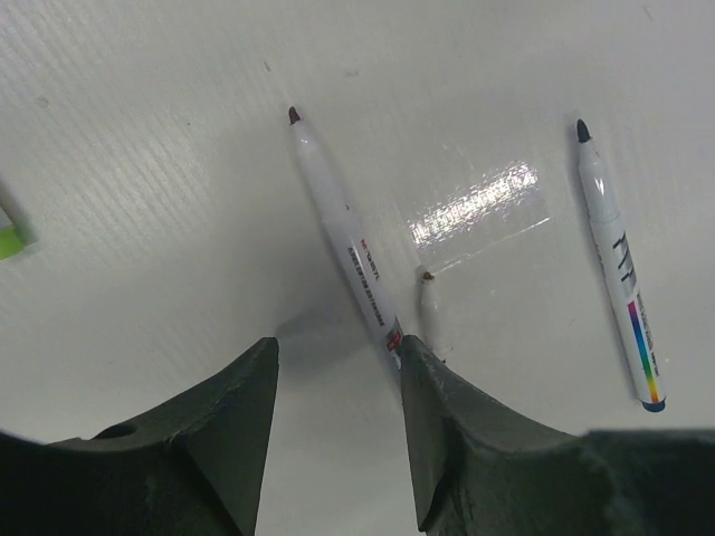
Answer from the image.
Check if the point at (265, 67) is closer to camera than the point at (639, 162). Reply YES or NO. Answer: YES.
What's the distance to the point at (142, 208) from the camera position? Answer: 0.129 m or so.
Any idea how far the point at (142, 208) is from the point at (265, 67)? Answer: About 0.055 m apart.
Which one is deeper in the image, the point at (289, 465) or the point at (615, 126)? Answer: My answer is the point at (289, 465).
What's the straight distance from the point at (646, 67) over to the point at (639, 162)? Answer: approx 0.030 m
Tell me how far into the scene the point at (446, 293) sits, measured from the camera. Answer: The camera is 0.157 m from the point at (446, 293).
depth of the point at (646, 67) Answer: Roughly 0.137 m from the viewpoint.
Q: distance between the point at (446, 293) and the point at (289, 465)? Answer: It's about 0.095 m.
